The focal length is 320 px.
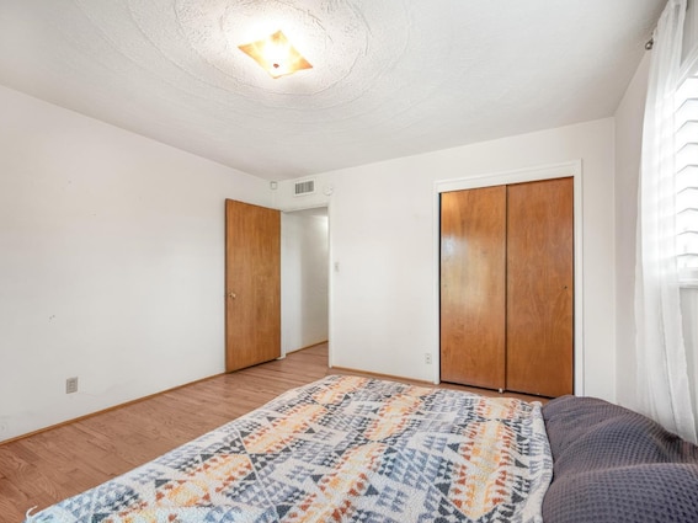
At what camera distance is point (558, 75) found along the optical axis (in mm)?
2110

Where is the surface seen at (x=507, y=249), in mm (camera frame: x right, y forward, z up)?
(1548, 3112, 120)

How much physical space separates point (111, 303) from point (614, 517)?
3.46 meters

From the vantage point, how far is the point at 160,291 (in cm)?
326

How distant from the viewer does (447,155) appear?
3393 millimetres

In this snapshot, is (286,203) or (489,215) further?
(286,203)

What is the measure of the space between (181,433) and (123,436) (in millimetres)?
416

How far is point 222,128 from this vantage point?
2.88 m

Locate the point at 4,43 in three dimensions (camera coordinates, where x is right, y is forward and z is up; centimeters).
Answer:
(-197, 185, 125)

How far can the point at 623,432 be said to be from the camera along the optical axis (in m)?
0.99

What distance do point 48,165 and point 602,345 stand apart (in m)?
4.72

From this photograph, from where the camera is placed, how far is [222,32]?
171cm

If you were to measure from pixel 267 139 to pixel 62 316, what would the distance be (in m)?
2.26

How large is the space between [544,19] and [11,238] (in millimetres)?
3648

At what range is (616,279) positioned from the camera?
2.63 meters

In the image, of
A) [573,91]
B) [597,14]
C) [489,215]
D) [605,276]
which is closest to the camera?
[597,14]

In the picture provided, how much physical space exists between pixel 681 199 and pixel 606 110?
1622 mm

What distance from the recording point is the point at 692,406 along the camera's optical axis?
123cm

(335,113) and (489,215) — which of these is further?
(489,215)

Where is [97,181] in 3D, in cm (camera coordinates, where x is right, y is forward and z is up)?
(-217, 279, 69)

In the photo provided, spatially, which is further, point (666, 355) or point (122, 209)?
point (122, 209)

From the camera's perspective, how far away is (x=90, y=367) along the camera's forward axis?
271cm

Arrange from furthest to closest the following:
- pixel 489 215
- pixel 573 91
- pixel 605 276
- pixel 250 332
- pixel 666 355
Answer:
1. pixel 250 332
2. pixel 489 215
3. pixel 605 276
4. pixel 573 91
5. pixel 666 355
